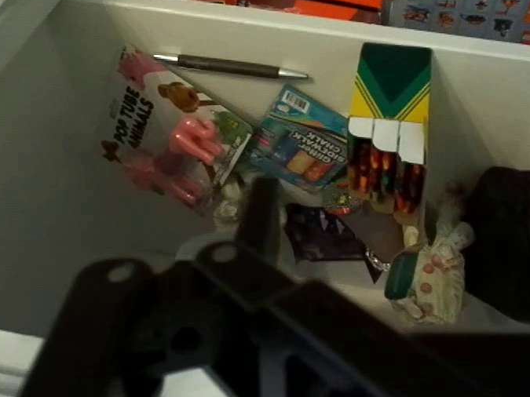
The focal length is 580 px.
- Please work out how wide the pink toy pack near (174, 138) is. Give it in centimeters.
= 13.4
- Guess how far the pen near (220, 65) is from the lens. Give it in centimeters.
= 50.0
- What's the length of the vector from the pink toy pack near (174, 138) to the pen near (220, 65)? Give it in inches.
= 3.3
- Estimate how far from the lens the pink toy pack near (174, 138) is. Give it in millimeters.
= 529
